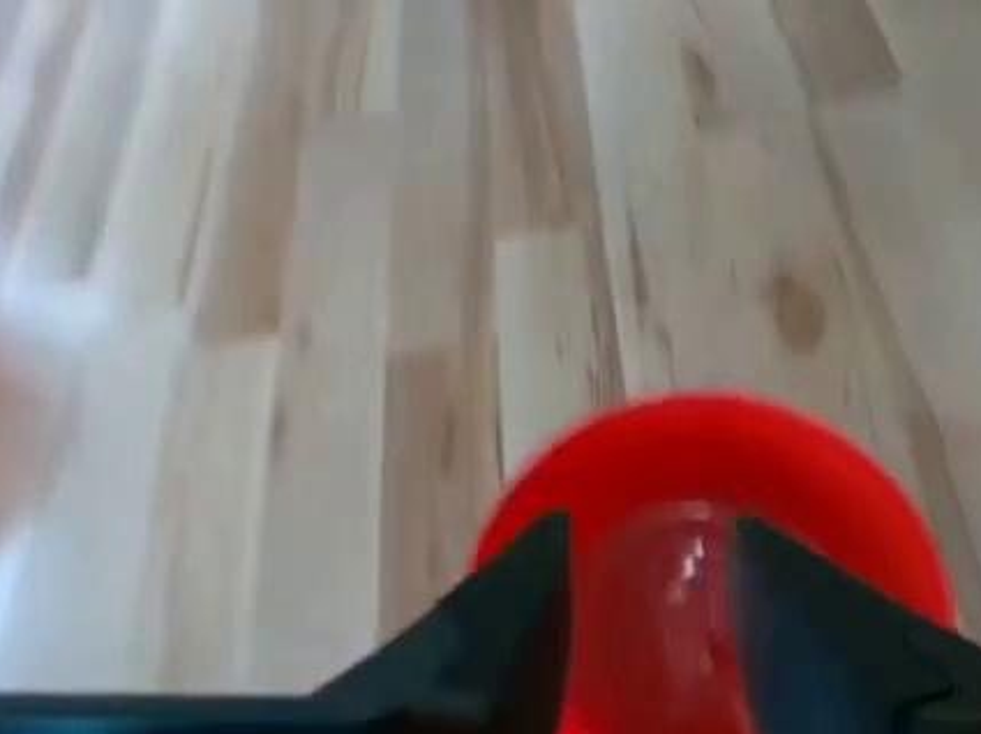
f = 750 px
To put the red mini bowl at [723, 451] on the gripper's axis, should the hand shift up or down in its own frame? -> Down.
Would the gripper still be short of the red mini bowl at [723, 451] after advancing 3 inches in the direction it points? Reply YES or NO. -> YES.
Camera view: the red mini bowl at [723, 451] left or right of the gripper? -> Right.
